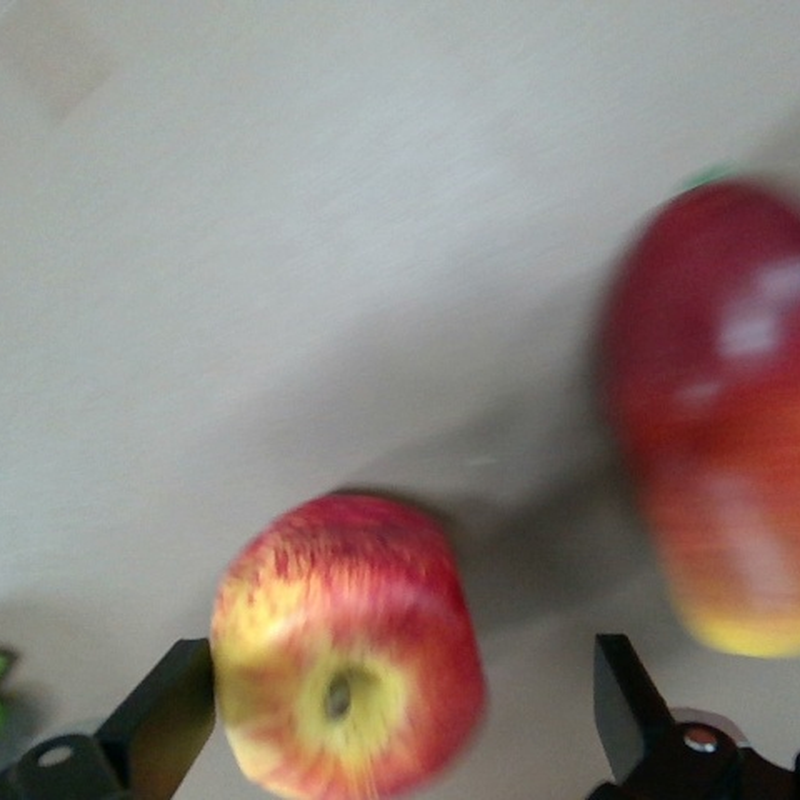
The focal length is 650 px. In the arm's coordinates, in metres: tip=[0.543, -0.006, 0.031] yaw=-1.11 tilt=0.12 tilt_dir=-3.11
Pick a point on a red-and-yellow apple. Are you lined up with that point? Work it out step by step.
Red-and-yellow apple: pixel (347, 667)
Spot straight below the gripper: (408, 651)
Gap right in the image ≈ -0.013 m
Gap up in the image ≈ 0.004 m
Image right, in the arm's axes = (cos(yaw), sin(yaw)) = (cos(-1.11), sin(-1.11)) = (0.445, -0.896)
Image up, in the arm's axes = (-sin(yaw), cos(yaw)) = (0.896, 0.445)
Move = gap right · image right + gap up · image up = -0.013 · (0.445, -0.896) + 0.004 · (0.896, 0.445) = (-0.002, 0.013) m
Goal = tip + move = (0.543, -0.006) + (-0.002, 0.013) = (0.541, 0.007) m
Length of the move = √((-0.002)² + 0.013²) = 0.013 m
Lined up (within 0.02 m)? 0.013 < 0.02, so yes
